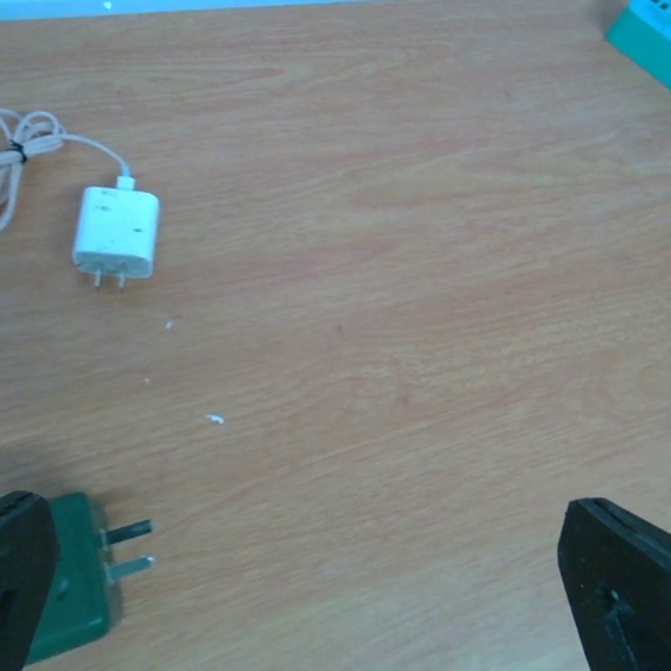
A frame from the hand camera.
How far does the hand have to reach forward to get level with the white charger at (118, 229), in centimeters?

22.1 centimeters

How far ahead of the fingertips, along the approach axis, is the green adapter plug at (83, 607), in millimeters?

67 millimeters

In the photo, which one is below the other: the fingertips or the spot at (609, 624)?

the spot at (609, 624)

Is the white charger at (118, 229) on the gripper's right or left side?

left

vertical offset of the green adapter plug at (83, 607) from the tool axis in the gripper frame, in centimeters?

down: 11.2 centimeters

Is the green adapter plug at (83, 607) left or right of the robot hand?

left

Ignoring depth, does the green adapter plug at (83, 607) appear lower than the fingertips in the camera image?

yes

